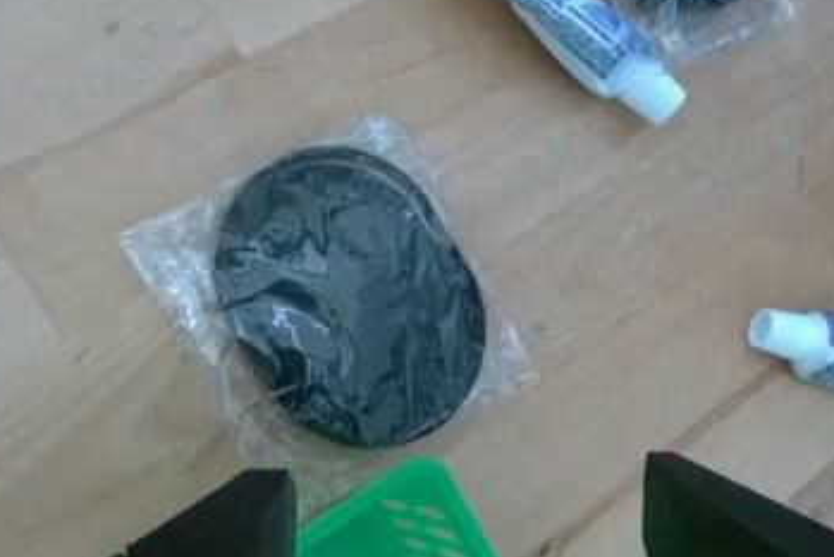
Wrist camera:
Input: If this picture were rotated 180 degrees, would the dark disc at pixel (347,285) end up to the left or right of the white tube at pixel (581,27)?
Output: right
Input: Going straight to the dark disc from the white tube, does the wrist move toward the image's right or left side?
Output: left
